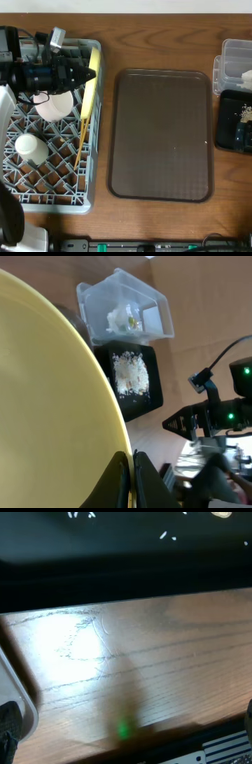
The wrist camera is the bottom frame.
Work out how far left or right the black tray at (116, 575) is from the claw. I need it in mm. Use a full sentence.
To line the gripper up with the black tray at (116, 575), it needs to move 11 mm to the left.
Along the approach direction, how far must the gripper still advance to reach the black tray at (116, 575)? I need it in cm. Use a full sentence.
The approach depth from the fingertips to the black tray at (116, 575) is about 11.9 cm.
